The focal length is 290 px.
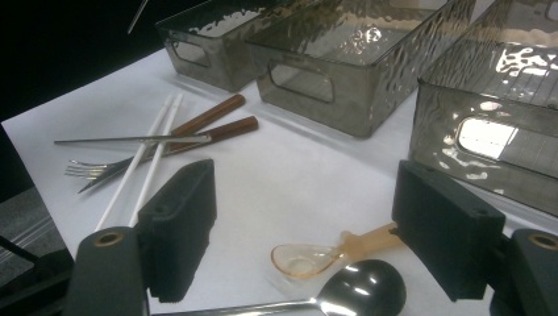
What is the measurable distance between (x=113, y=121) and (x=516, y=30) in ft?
1.73

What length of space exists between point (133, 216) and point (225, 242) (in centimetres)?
9.5

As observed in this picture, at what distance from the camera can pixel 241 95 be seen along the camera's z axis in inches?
14.00

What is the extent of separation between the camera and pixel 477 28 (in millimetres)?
257

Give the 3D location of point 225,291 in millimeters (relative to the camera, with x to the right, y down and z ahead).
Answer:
(-35, 89, 192)

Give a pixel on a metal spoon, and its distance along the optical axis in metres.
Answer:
[361,294], 0.156 metres

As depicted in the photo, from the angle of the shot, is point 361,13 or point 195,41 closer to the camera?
point 195,41

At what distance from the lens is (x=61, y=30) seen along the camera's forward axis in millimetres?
1014

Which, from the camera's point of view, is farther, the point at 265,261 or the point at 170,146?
the point at 170,146

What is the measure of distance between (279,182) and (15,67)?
1.23 m

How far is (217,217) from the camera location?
238 millimetres

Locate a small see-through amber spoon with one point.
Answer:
[329,254]

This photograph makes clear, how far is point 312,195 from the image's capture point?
0.24 metres

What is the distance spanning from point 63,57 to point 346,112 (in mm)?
1212

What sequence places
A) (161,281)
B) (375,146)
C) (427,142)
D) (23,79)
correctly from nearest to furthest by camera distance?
(161,281) → (427,142) → (375,146) → (23,79)

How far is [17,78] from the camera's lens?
1.00m

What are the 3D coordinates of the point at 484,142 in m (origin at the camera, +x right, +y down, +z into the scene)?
(0.138, -0.011, 0.190)

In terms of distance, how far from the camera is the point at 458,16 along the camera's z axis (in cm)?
32.6

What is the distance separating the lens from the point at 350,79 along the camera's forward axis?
0.24 m
